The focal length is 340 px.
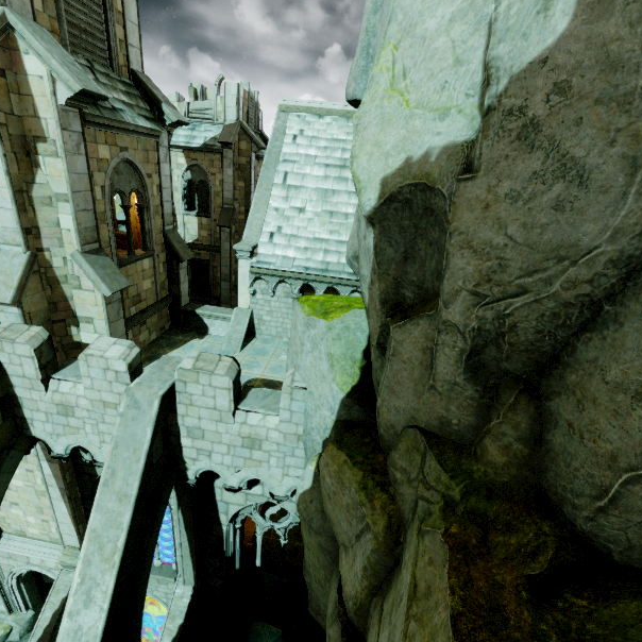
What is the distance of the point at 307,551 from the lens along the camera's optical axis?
7.95m

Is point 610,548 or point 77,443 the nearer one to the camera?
point 610,548

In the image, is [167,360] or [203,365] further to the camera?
[167,360]

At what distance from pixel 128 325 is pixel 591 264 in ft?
39.7

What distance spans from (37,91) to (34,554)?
1566cm

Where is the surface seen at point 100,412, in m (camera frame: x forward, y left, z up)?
(8.32, 5.44, -2.26)

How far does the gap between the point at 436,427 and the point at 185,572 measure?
11.8 metres

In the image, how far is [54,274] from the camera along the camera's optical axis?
9037 millimetres

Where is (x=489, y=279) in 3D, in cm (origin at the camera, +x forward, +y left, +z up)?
(341, -168, 42)

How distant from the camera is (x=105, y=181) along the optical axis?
9.47 metres

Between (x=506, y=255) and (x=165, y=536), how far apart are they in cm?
2141

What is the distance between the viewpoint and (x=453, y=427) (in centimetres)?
438

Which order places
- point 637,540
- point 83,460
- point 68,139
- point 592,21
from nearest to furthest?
point 592,21 → point 637,540 → point 68,139 → point 83,460

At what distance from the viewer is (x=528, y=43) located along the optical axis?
2.80m

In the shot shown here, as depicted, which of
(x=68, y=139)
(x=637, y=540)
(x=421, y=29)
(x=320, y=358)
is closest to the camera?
(x=637, y=540)

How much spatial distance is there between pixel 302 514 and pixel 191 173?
21.2 m

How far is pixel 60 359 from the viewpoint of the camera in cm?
986

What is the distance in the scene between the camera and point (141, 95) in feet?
36.4

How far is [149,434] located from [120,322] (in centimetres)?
448

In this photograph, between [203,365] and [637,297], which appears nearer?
[637,297]

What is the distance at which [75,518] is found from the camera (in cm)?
1142

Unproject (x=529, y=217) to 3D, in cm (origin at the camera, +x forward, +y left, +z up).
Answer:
(303, -185, 92)

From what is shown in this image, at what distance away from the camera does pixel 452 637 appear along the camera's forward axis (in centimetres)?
283
